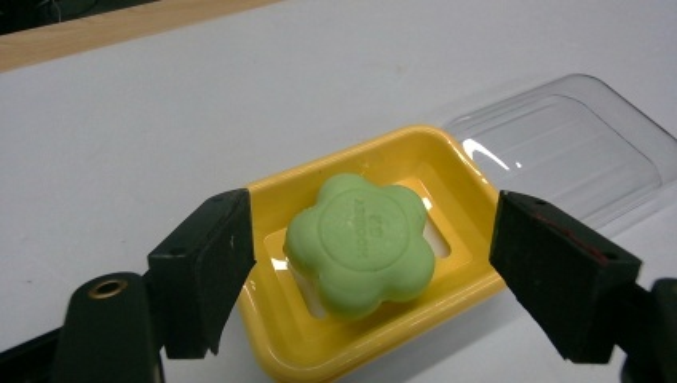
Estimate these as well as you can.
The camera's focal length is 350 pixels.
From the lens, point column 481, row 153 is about 33.4 cm away.
